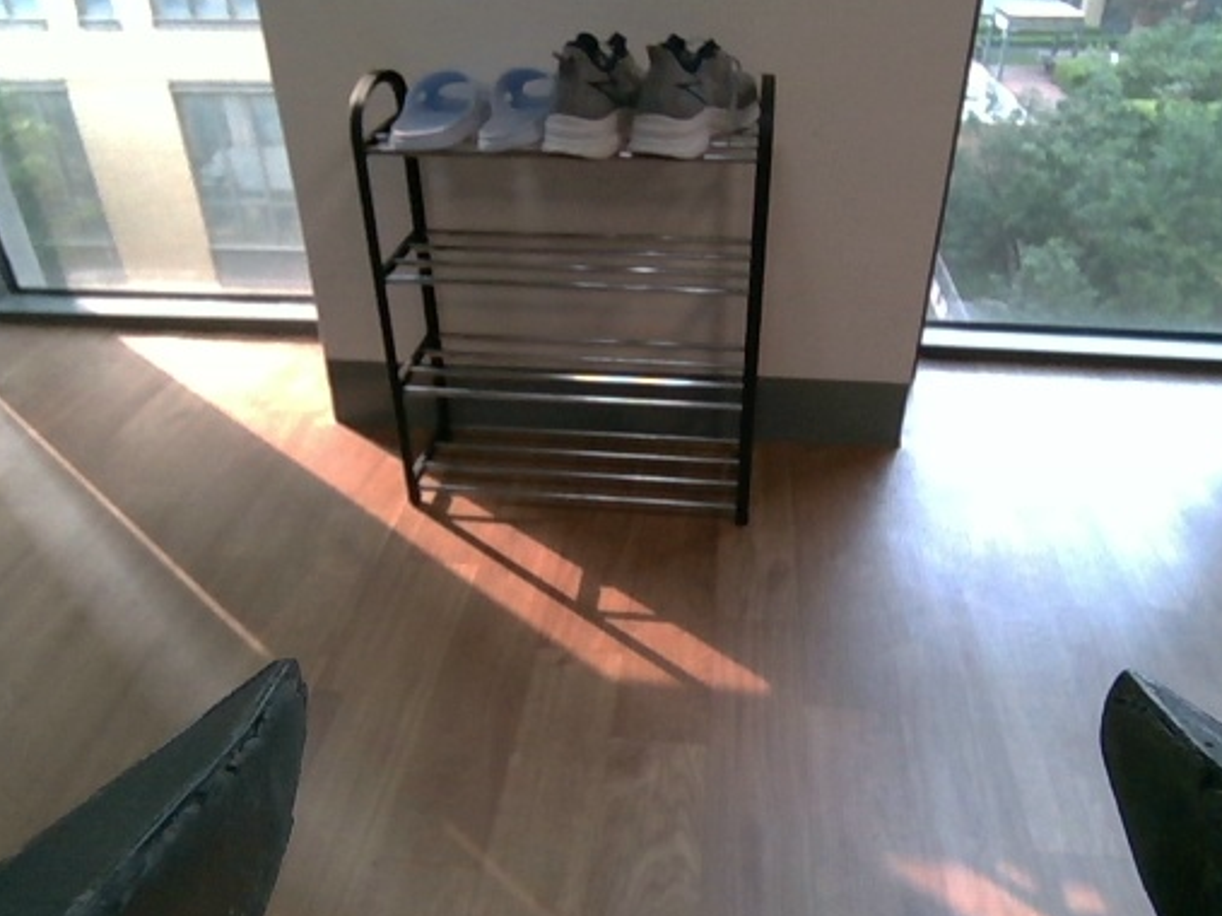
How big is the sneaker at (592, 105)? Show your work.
Actual span ≈ 12.7 cm
Endpoints: (583, 155), (603, 46)
Span in pixels = √((603 − 583)² + (155 − 46)²) = 111 px
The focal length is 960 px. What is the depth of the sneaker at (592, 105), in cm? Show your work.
Distance from the camera = focal length × actual span / span in pixels = 960 × 12.7 / 111 = 109.8 cm
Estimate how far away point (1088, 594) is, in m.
1.226
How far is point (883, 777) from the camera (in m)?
0.982
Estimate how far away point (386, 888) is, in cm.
88.2
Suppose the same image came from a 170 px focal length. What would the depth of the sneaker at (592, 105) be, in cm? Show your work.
Distance from the camera = focal length × actual span / span in pixels = 170 × 12.7 / 111 = 19.5 cm
